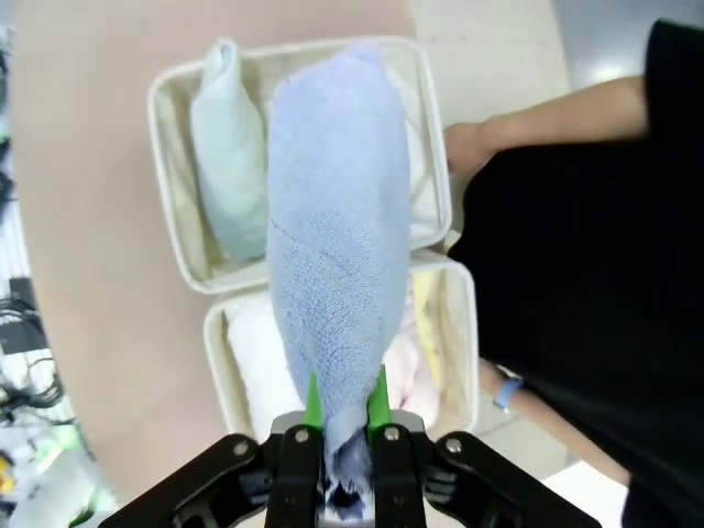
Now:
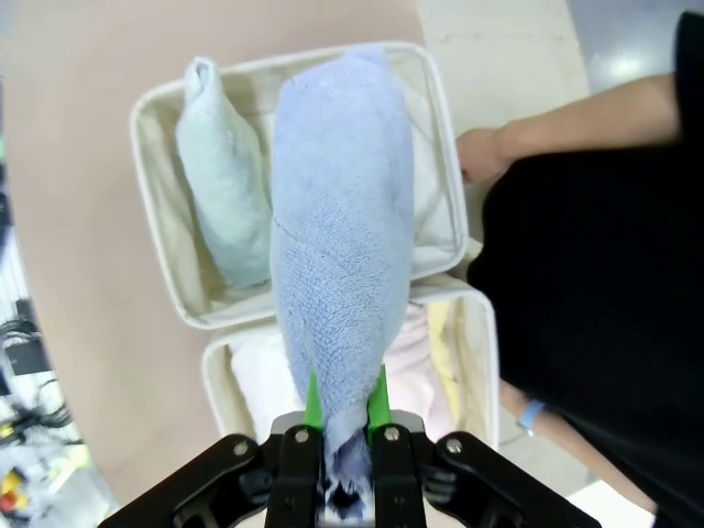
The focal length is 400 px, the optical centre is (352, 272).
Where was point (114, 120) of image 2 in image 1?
[122, 101]
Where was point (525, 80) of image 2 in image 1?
[507, 82]
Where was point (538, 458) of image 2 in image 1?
[514, 451]
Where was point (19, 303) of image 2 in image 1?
[12, 281]
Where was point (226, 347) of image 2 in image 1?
[223, 315]
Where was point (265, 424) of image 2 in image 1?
[258, 392]
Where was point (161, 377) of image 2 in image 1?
[156, 349]
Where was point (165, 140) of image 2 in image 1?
[178, 118]
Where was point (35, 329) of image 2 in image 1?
[31, 308]
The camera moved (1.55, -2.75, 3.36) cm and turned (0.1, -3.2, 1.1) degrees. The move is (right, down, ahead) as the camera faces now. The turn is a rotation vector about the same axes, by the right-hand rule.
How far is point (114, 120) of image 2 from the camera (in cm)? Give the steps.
Same point in image 1: (122, 101)
Lens distortion: too large to triangulate
Estimated depth ~ 40.7 cm
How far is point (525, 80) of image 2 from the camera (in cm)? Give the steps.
Same point in image 1: (507, 82)
Lens distortion: too large to triangulate
Estimated depth ~ 132.6 cm
